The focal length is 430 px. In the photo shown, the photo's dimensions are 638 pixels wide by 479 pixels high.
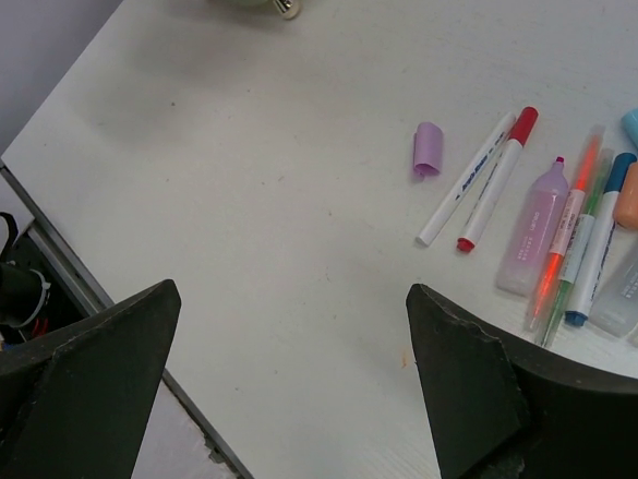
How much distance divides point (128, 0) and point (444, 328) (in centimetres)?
72.0

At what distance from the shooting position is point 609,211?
0.28 metres

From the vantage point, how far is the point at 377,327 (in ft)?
1.06

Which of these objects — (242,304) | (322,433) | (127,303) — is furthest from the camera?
(242,304)

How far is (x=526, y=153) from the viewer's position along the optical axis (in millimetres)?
325

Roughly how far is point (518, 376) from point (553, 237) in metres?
0.25

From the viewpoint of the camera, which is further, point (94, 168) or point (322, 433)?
point (94, 168)

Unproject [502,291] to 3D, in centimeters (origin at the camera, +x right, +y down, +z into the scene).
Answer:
(12.7, 3.7, 29.8)

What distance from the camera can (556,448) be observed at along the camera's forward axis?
0.06 meters

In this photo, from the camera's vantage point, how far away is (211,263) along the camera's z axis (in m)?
0.40

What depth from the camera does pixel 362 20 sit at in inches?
17.18

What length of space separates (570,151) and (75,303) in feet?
1.60

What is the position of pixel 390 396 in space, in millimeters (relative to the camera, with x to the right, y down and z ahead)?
(51, 112, 302)

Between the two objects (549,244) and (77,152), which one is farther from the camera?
(77,152)

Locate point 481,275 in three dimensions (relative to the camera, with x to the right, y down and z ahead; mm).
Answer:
(116, 26, 307)

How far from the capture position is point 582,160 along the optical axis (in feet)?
1.00

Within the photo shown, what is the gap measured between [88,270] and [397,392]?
36.1cm

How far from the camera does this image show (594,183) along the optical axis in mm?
294

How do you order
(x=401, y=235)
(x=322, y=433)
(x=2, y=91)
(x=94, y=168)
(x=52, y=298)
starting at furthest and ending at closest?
(x=2, y=91) > (x=94, y=168) > (x=52, y=298) > (x=401, y=235) > (x=322, y=433)

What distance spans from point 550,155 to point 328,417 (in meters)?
0.25

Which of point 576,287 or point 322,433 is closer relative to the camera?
point 576,287

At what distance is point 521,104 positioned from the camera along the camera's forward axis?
1.115 feet

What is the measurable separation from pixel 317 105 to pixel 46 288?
359 mm
